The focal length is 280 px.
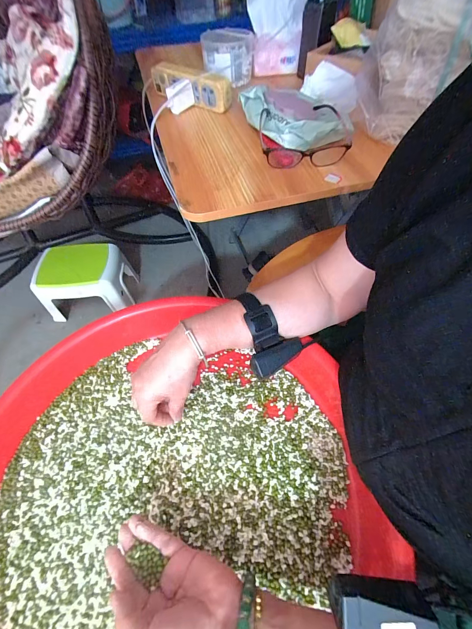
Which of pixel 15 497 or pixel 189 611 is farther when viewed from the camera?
pixel 15 497

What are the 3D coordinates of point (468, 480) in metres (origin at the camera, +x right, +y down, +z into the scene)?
(0.141, 0.101, 0.172)

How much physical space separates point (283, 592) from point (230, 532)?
0.248 feet

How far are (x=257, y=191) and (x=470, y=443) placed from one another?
0.39 m

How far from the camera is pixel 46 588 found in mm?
315

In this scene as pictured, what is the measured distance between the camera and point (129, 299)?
1.08 m

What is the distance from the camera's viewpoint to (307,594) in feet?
0.97

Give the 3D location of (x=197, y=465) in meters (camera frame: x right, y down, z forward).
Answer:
(-0.050, 0.197, 0.370)

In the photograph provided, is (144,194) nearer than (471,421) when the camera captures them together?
No

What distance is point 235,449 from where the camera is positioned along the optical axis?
0.37 metres

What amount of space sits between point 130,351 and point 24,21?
0.91 m

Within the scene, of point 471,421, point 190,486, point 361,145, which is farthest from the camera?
point 361,145

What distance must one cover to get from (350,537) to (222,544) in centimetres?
14.5

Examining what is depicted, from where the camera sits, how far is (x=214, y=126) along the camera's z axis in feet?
1.86

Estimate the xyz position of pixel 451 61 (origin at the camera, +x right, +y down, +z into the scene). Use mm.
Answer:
(297, -349, 390)

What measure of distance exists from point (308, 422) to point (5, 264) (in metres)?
1.48

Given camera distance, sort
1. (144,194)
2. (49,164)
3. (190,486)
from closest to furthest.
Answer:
(190,486), (49,164), (144,194)

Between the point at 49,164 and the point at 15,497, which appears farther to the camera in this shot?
the point at 49,164

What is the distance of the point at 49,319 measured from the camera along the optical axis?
1.12m

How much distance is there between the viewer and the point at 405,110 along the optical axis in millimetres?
458

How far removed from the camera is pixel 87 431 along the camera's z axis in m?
0.41

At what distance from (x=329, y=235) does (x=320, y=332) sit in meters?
0.22

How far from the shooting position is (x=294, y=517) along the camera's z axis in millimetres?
326
